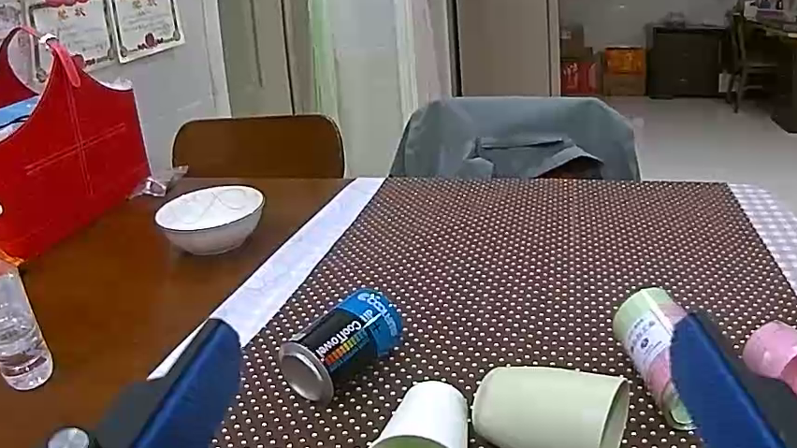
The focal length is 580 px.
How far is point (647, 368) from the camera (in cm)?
44.1
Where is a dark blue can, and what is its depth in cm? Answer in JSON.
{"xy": [344, 343], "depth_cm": 48.6}
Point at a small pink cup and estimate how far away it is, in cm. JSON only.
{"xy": [789, 361], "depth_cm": 40.1}
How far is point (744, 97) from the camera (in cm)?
458.3
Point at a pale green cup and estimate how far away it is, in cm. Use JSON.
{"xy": [554, 420], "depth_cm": 37.1}
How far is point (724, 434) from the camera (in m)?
0.09
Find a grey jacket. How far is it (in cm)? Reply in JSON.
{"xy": [514, 138], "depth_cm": 123.3}
